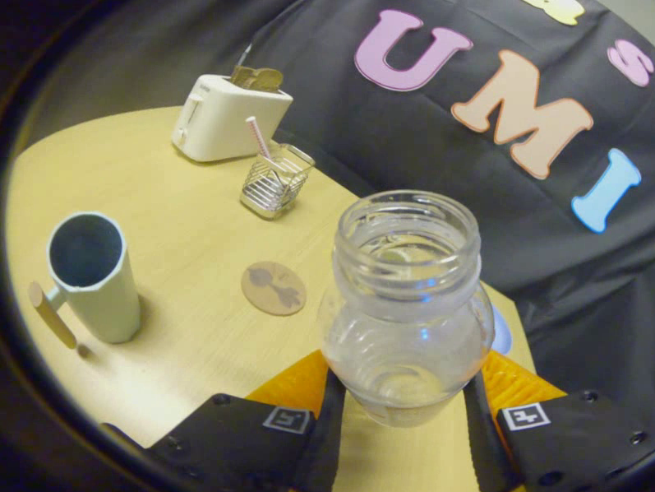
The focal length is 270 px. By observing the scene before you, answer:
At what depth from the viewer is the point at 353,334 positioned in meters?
0.086

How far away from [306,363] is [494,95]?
788mm

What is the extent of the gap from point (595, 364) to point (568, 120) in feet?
3.084

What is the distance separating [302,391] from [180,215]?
1.142 feet

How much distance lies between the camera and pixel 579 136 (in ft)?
1.435

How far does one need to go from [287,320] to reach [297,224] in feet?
0.670

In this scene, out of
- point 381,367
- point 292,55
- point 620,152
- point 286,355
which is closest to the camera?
point 381,367

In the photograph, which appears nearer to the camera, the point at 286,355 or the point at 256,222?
the point at 286,355

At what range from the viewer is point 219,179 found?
448 mm

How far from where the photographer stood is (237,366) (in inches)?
9.35

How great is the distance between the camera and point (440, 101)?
592mm

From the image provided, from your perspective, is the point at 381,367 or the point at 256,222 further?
the point at 256,222

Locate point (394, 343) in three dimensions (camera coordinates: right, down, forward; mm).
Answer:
(20, 36, 80)

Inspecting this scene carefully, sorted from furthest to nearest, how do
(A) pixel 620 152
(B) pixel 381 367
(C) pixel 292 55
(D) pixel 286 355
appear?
(C) pixel 292 55 > (A) pixel 620 152 > (D) pixel 286 355 > (B) pixel 381 367

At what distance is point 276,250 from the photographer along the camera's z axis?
1.274ft

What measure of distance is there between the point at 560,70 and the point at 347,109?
66.8 centimetres

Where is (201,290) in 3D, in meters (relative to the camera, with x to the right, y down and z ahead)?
(-0.151, 0.057, 0.289)

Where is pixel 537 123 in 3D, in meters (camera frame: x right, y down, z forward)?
(0.536, -0.391, 0.489)

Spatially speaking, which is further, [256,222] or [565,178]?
[565,178]

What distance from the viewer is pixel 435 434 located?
22.5 cm

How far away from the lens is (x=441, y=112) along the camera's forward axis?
0.604 meters

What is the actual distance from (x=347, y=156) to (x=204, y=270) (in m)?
0.624

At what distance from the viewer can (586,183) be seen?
48.1cm
